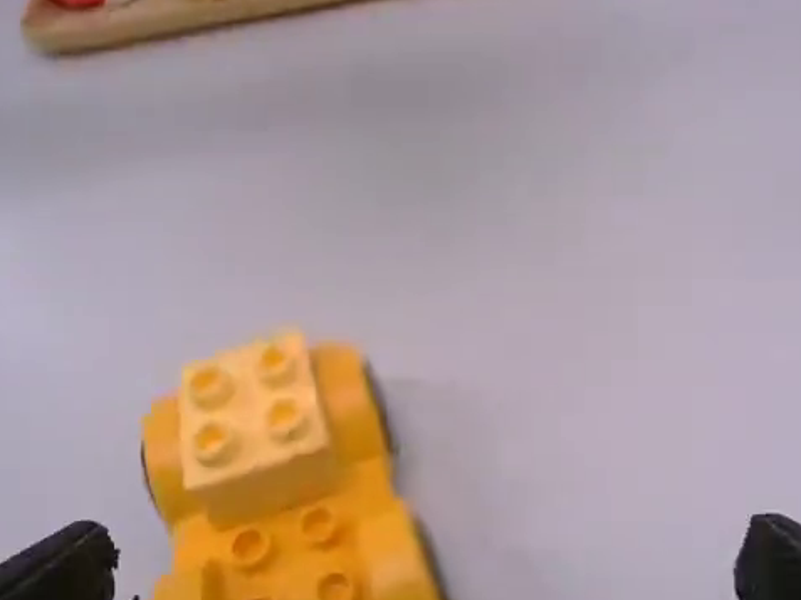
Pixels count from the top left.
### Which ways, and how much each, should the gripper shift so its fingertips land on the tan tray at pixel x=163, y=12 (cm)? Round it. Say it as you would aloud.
seventeen centimetres to the left, then six centimetres up, then thirty-eight centimetres forward

